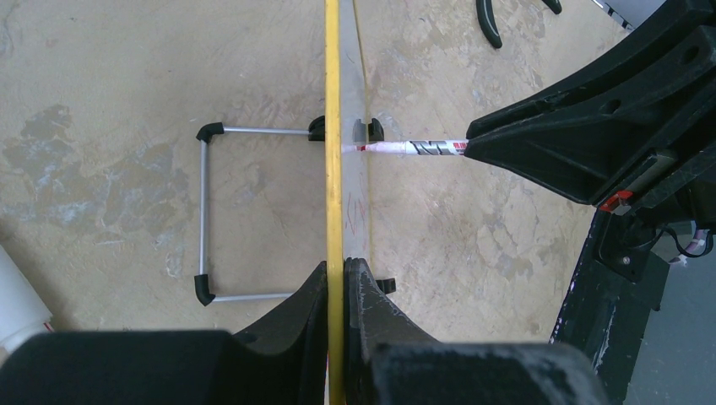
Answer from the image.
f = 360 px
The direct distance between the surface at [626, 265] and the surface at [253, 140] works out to 44.7 centimetres.
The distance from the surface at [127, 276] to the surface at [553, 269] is 42.5 centimetres.
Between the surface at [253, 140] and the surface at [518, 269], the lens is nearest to the surface at [253, 140].
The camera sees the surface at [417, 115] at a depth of 39.1 centimetres.
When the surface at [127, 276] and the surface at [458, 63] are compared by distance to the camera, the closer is the surface at [127, 276].
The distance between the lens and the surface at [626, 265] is 43.0 centimetres.
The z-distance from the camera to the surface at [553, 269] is 41.0 centimetres.
